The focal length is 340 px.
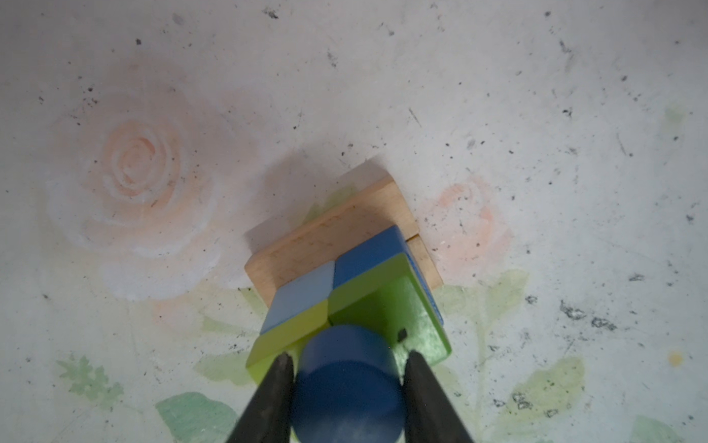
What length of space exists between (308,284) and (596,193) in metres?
0.14

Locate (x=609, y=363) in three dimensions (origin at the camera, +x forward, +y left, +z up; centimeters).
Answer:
(18.4, -13.0, -6.6)

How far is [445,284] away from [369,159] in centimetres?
6.9

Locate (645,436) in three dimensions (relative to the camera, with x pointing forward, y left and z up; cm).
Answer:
(19.7, -15.5, -10.5)

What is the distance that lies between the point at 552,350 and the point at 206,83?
0.672 ft

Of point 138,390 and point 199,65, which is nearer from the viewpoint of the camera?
point 199,65

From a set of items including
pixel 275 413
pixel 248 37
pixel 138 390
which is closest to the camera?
pixel 275 413

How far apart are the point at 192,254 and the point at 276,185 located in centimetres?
5.2

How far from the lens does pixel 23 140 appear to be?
0.15 meters

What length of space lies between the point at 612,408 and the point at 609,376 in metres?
0.02

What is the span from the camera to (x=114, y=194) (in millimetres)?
156

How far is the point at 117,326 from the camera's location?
0.17 meters

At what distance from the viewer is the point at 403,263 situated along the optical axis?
0.11 metres

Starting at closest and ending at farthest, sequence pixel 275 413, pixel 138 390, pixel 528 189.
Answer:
pixel 275 413
pixel 528 189
pixel 138 390

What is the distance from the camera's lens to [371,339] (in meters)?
0.10

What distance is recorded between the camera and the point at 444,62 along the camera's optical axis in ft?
0.47

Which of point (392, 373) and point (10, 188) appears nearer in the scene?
point (392, 373)

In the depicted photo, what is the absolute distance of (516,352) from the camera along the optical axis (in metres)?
0.18

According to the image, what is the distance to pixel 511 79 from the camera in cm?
14.4

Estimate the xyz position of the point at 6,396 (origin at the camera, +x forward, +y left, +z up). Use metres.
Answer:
(0.185, 0.180, -0.084)

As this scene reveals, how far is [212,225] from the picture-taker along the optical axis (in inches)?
6.33

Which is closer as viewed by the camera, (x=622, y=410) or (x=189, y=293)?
(x=189, y=293)
